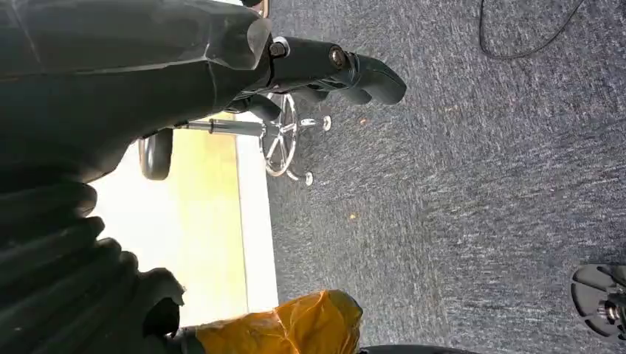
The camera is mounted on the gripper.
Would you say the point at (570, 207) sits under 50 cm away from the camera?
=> Yes.
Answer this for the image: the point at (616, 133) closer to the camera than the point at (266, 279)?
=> Yes.
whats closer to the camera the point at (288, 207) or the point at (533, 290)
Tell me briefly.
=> The point at (533, 290) is nearer.
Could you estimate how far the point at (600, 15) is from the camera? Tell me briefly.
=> Looks like 36.9 cm.
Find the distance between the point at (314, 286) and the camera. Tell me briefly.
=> Somewhere near 81.1 cm.
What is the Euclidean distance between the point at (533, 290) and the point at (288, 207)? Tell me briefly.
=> Approximately 65.2 cm.
